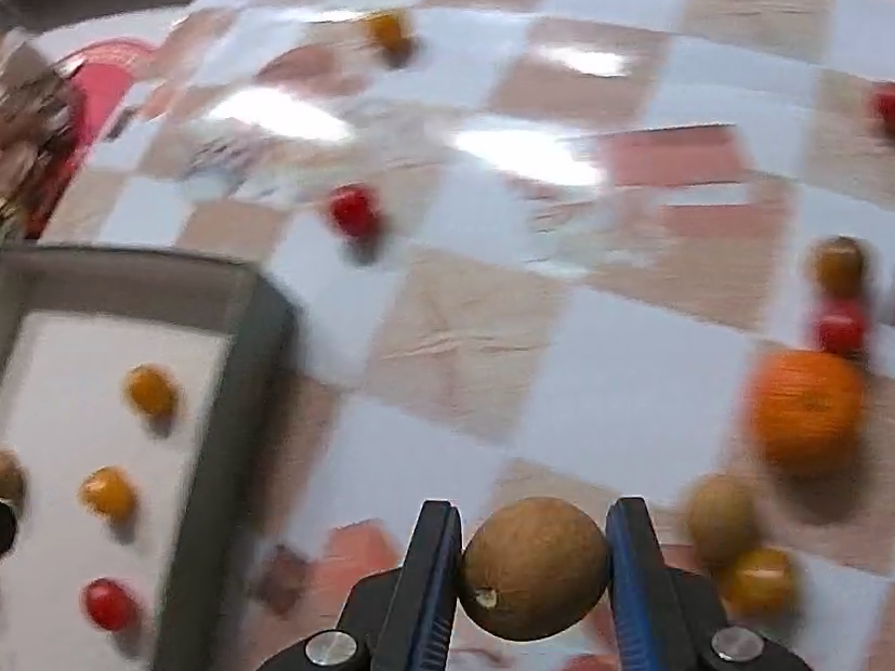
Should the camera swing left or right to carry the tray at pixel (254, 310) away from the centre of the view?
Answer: Right
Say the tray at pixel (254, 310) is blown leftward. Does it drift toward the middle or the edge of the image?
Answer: The edge
